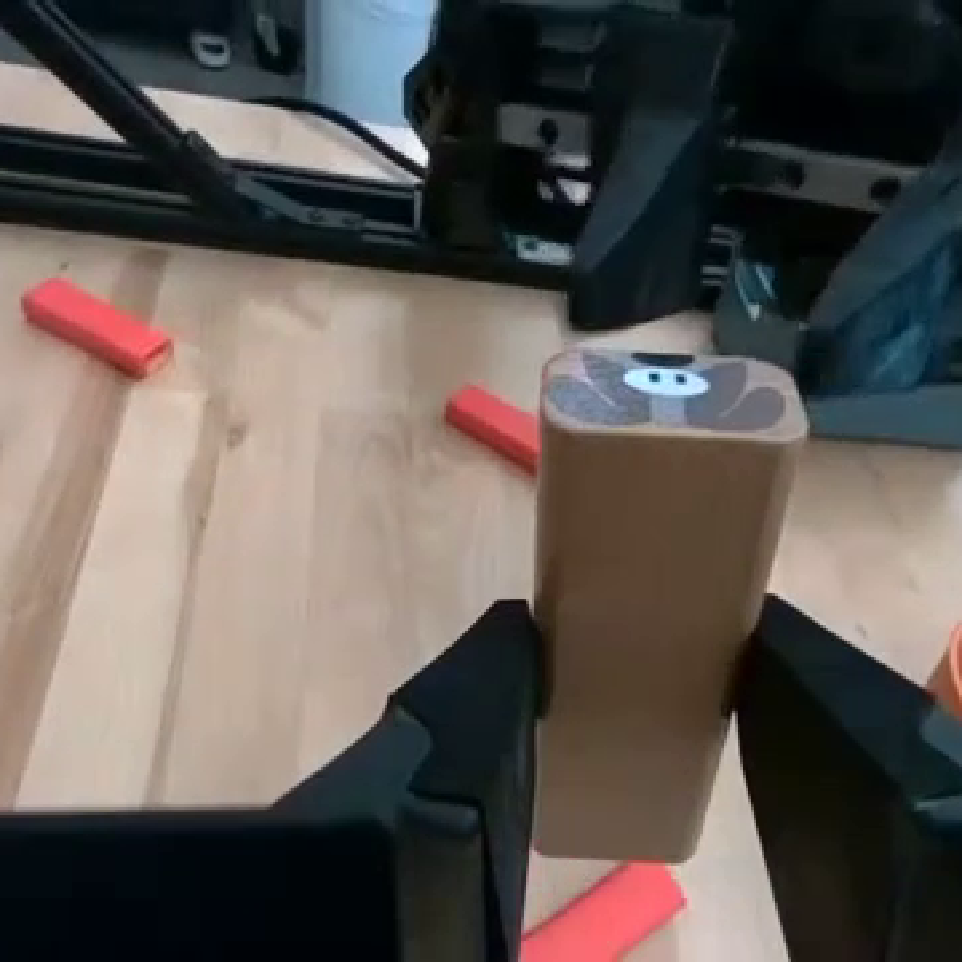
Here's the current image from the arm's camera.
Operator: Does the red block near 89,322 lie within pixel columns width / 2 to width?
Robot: no
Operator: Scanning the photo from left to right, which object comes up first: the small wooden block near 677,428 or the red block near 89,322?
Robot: the red block
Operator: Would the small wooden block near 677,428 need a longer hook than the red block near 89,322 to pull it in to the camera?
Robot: no
